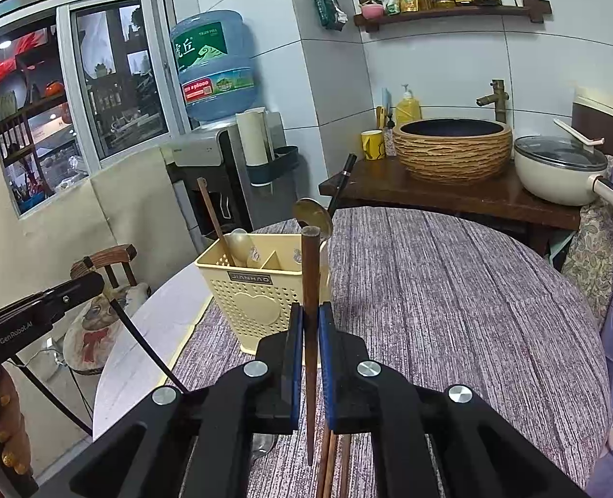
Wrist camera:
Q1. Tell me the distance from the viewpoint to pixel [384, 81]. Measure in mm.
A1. around 1038 mm

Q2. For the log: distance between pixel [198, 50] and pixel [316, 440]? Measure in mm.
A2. around 999 mm

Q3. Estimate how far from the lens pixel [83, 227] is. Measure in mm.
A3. around 799 mm

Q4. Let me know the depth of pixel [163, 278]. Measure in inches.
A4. around 42.5 in

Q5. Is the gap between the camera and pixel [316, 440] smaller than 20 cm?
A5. no

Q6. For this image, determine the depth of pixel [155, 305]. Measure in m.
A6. around 0.522 m

